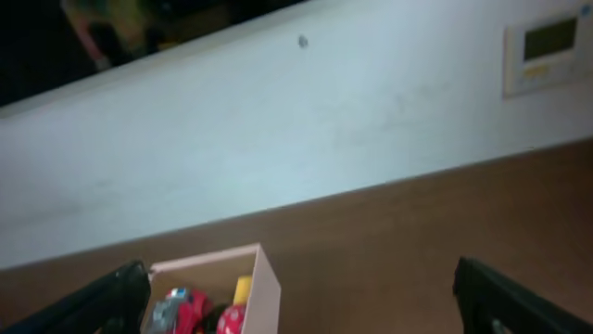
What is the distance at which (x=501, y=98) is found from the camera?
568 millimetres

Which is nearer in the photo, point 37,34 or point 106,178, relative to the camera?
point 37,34

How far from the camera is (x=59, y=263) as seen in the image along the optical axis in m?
0.78

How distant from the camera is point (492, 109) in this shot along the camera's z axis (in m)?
0.58

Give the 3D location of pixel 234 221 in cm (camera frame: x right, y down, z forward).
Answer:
(-14.0, 13.2, 71.6)

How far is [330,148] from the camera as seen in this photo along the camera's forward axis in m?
0.64

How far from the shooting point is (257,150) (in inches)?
25.85

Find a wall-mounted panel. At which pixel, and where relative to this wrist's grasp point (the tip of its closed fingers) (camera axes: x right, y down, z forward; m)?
(547,50), offset (0.440, -0.235, 0.422)

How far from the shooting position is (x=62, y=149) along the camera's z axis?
0.68 meters

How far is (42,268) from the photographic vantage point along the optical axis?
78.7 cm

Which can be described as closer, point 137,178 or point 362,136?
point 362,136

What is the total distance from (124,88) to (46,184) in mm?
343

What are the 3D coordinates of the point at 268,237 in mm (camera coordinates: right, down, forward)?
(-53, 149, 622)

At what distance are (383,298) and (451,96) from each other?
393mm

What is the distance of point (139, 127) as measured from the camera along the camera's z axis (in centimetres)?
64.3

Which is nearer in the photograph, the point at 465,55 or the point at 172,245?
the point at 465,55

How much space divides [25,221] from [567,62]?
124.2 centimetres

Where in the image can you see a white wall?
(279, 139)

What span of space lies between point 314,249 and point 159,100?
0.43 meters
